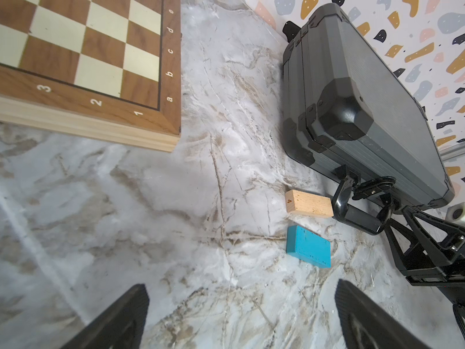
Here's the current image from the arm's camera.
Which way and how far, horizontally and vertically, to line the fingers up with the wooden checkered chessboard box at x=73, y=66?
(A) 11.3 cm to the right and 9.4 cm up
(B) 11.3 cm to the right and 9.4 cm down
(C) 11.3 cm to the left and 9.4 cm down
(D) 11.3 cm to the left and 9.4 cm up
Answer: D
Does the small wooden block at x=306, y=204 appear on the right-hand side relative to the gripper?
(A) No
(B) Yes
Answer: B
Looking at the image, how far left or right of the fingertips is the blue block at x=308, y=246?
(A) 7.5 cm to the right
(B) 7.5 cm to the left
Answer: A
Relative to my gripper, is the dark grey metal briefcase on the left or the right?
(A) left
(B) right
Answer: B
Find the distance between the wooden checkered chessboard box and the camera.
(A) 13.1 cm
(B) 26.9 cm
Answer: A
If the gripper moves 7 cm in the direction it points, is it still short of the small wooden block at x=306, y=204, or not?
(A) No
(B) Yes
Answer: B
